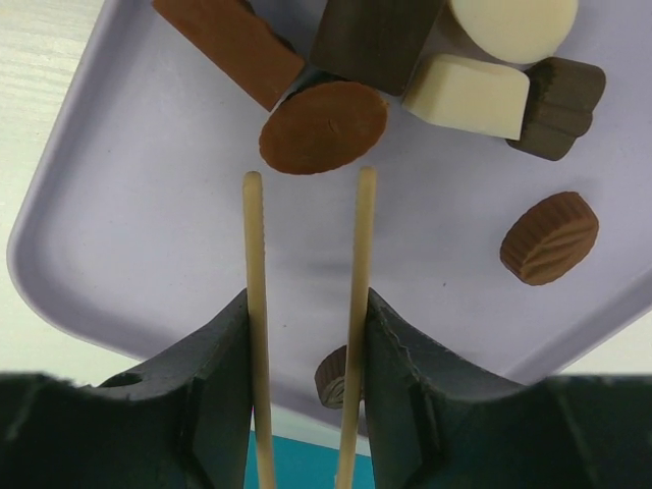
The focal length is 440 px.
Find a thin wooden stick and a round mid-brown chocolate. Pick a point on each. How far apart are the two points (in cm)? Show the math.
Thin wooden stick: at (265, 445), depth ≈ 13.2 cm
Round mid-brown chocolate: at (325, 126), depth ≈ 11.9 cm
Offset in the image plane ≈ 9.4 cm
Depth offset = 13.2 - 11.9 = 1.3 cm
Total distance = √(offset in the image plane² + depth offset²) = √(9.4² + 1.3²) = 9.5 cm
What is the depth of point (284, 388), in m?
0.211
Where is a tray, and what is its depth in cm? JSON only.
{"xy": [126, 267], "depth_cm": 16.3}
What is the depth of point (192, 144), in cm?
13.7
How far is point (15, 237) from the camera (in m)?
0.140
